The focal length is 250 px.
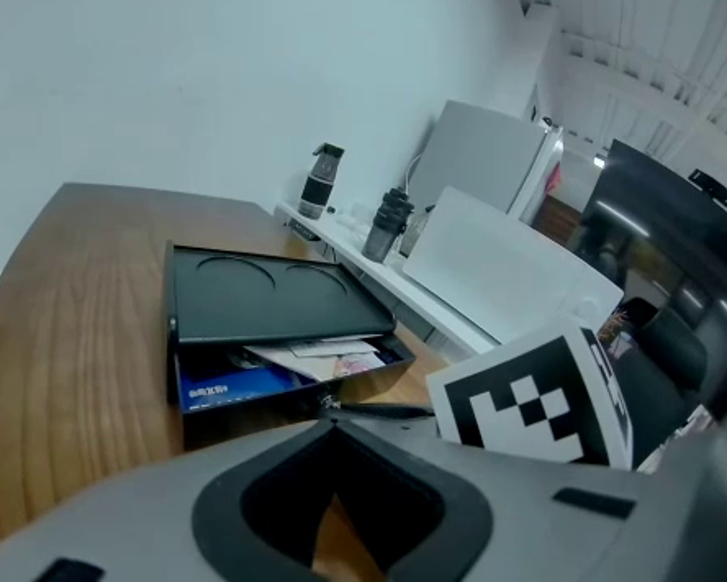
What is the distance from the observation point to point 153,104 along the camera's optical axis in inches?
15.83

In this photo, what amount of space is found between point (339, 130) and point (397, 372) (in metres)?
0.916

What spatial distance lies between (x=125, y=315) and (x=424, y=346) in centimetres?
44.7

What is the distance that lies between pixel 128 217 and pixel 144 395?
0.423 metres

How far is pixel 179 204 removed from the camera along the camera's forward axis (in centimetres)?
51.0

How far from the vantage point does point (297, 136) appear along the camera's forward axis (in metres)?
0.753

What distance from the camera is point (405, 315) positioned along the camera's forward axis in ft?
3.854

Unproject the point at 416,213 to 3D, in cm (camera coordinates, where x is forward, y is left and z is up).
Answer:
(115.8, -25.7, 36.5)

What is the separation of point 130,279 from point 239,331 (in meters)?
0.217

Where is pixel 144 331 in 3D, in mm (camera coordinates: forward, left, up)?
(191, 219, -42)

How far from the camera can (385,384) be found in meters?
0.273

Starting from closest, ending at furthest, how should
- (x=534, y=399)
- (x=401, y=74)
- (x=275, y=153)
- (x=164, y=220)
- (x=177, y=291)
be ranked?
(x=534, y=399)
(x=177, y=291)
(x=164, y=220)
(x=275, y=153)
(x=401, y=74)

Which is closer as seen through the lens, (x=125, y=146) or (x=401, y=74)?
(x=125, y=146)

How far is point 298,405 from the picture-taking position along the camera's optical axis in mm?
181

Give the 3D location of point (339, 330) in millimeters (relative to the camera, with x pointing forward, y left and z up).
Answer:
(239, 23, -39)

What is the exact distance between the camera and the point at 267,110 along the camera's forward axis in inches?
24.88

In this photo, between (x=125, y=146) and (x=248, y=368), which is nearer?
(x=248, y=368)

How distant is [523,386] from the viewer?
0.082 metres

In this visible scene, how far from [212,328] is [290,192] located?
32.48 inches

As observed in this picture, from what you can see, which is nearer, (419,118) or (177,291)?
(177,291)

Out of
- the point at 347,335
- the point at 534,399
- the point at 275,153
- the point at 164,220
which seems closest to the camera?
the point at 534,399

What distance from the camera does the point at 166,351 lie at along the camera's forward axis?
0.446ft

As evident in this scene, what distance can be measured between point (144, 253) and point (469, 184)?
44.87 inches
